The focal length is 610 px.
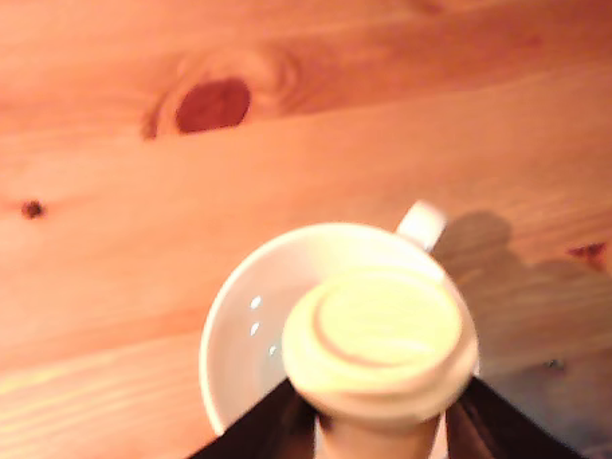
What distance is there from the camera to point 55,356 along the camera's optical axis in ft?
0.831

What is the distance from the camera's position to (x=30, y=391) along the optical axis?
0.814 feet

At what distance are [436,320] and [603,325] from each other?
0.194 meters

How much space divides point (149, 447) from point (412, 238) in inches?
5.21

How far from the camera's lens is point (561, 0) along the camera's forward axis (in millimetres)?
325

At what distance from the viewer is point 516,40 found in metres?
0.315

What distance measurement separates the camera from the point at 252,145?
289mm

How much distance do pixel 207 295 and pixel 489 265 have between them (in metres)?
0.126

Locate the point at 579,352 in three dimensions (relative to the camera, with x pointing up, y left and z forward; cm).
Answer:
(-5.4, -11.9, 25.8)

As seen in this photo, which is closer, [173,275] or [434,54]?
[173,275]

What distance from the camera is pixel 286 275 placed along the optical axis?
196 mm

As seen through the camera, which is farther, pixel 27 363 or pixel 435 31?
pixel 435 31

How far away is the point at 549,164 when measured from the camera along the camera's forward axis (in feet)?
0.951

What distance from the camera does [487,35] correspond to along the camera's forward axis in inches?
12.42

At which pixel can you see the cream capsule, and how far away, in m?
(379, 376), 0.096 m

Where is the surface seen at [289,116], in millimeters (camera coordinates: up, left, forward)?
(55, 8, 296)

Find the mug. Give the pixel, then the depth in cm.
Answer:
(236, 348), 18.7 cm

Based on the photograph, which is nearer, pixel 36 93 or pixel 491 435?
pixel 491 435

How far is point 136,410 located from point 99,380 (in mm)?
19
